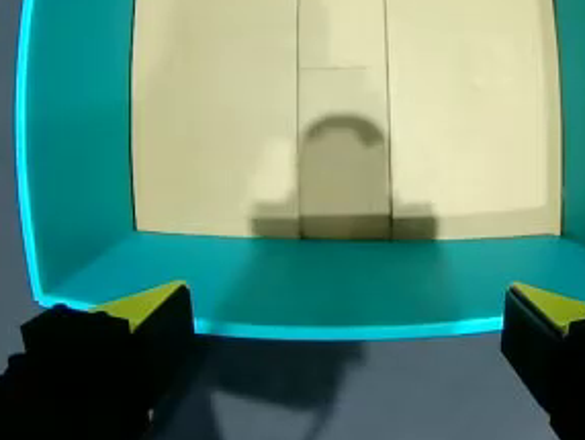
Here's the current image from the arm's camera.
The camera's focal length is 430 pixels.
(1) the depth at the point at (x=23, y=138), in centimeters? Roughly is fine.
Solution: About 22 centimeters
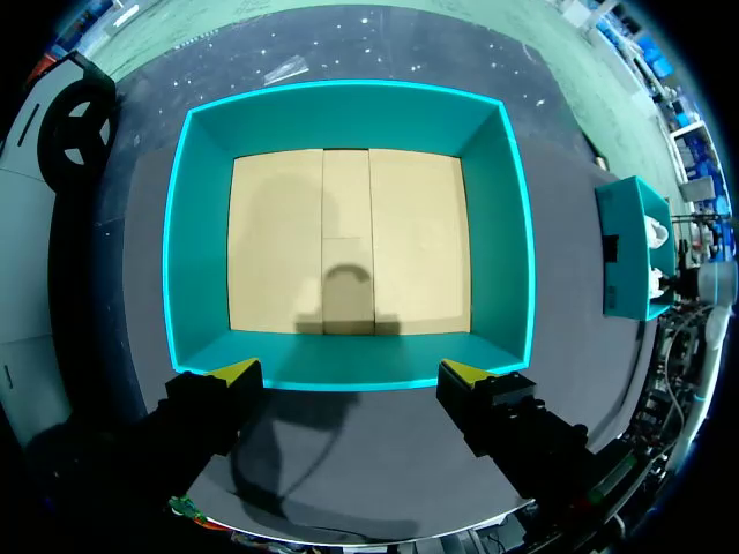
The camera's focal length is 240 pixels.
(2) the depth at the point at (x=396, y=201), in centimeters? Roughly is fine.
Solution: About 33 centimeters
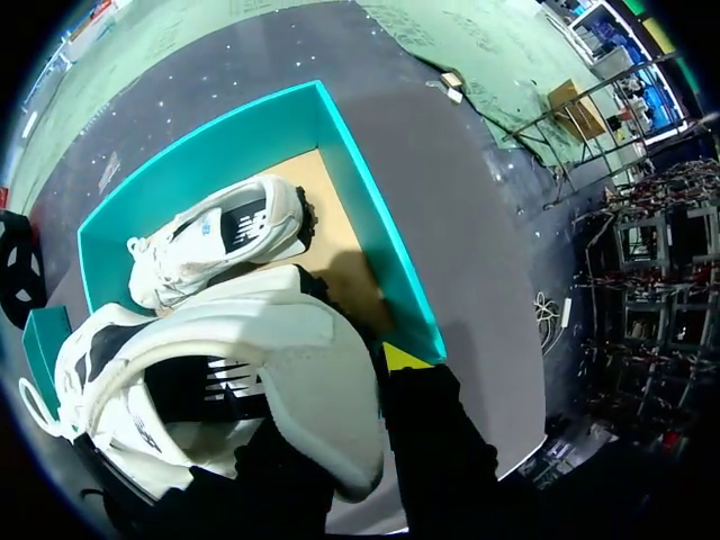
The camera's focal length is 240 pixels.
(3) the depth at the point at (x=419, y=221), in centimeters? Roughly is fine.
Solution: About 35 centimeters
